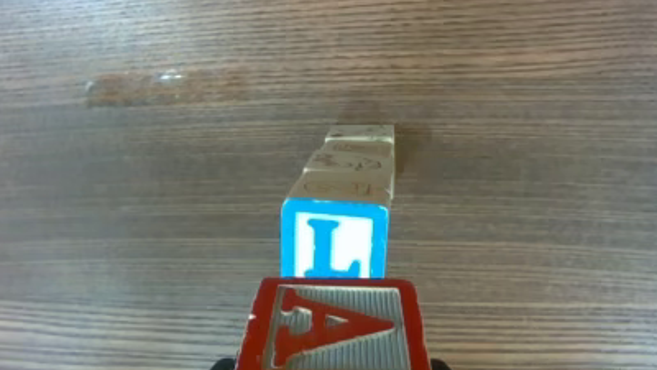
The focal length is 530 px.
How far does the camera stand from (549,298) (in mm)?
279

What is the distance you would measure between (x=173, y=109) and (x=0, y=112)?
102mm

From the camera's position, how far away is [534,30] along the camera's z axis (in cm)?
24.2

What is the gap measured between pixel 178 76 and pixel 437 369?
8.93 inches

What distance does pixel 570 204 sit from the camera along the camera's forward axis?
263 mm

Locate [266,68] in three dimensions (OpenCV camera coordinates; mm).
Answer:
(-30, -58, 265)

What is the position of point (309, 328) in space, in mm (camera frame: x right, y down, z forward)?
(-3, 25, 94)

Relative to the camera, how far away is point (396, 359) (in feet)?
0.280

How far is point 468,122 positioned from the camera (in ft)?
0.847

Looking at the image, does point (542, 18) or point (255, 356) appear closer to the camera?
point (255, 356)

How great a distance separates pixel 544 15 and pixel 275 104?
133 millimetres

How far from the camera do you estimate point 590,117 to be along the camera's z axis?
9.81 inches

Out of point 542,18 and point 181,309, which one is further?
point 181,309

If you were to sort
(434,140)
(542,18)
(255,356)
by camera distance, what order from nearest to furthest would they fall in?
(255,356) → (542,18) → (434,140)

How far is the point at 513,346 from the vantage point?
290 mm

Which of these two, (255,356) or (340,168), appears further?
(340,168)

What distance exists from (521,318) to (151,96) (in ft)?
0.750

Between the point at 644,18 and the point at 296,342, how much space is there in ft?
0.746

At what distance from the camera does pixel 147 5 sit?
0.265m

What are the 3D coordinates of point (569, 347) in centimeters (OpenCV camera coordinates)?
(13.0, 8.8, 28.5)

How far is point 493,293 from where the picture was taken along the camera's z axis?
28.2 centimetres

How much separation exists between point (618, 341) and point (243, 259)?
207 millimetres

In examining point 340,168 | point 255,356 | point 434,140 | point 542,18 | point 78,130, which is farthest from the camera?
point 78,130
